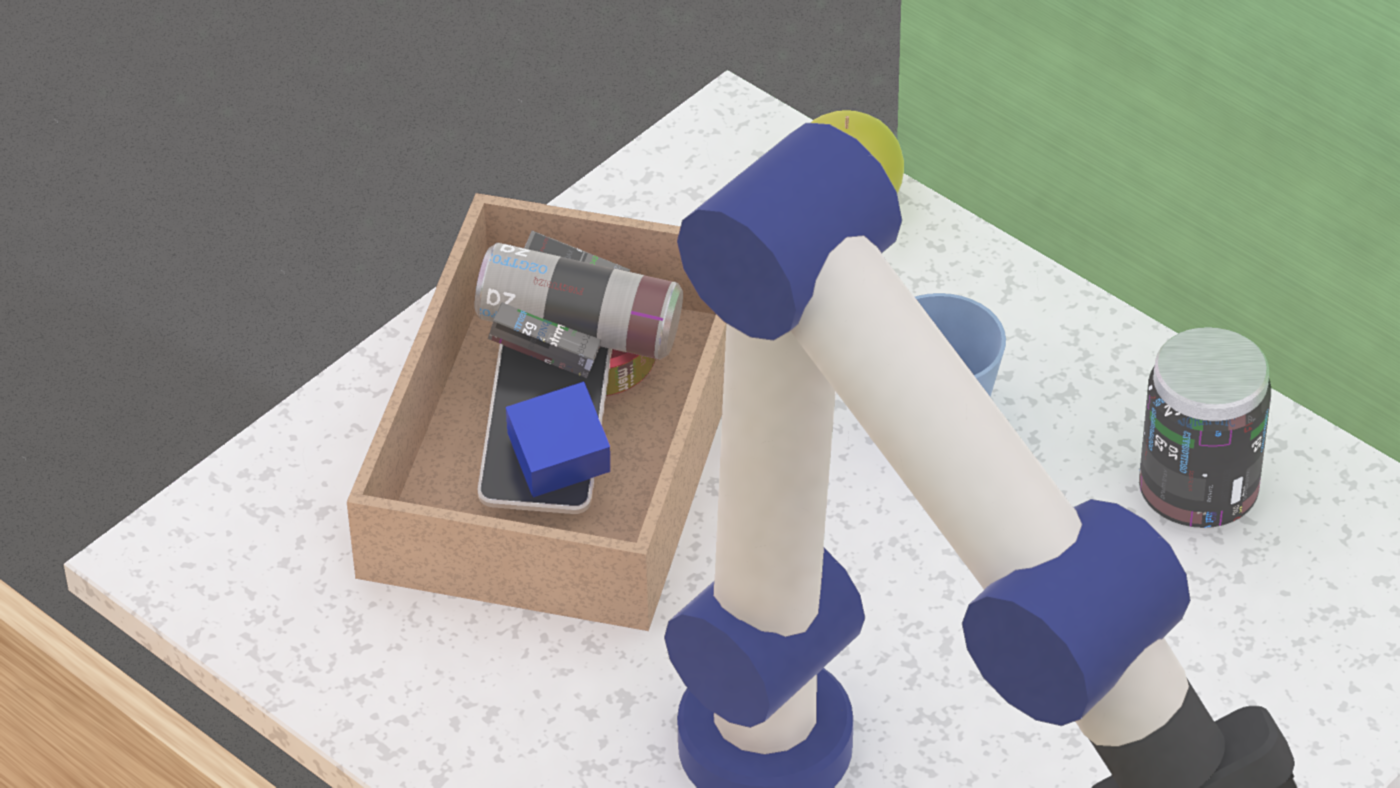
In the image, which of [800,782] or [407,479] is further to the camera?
[407,479]

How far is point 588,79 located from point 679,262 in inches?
64.20

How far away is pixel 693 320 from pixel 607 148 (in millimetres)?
1522

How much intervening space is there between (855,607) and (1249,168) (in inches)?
27.22

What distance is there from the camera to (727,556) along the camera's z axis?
234.9 cm

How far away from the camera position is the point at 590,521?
8.684ft

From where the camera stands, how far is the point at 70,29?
443.3 centimetres

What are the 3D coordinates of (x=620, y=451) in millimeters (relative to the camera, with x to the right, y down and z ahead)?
(-54, 39, 2691)

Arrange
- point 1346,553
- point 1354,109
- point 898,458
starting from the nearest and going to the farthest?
point 898,458, point 1346,553, point 1354,109

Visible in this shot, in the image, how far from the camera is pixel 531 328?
2664 mm

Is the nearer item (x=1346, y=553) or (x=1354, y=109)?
(x=1346, y=553)

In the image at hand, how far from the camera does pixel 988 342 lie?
268.1 centimetres

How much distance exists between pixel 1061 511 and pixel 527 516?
61.8cm

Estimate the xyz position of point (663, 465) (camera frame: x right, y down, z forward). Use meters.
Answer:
(-0.025, 0.048, 2.682)

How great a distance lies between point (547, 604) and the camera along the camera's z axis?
2589 millimetres

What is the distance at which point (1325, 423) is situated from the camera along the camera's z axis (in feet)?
8.87

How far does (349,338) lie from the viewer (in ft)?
13.40
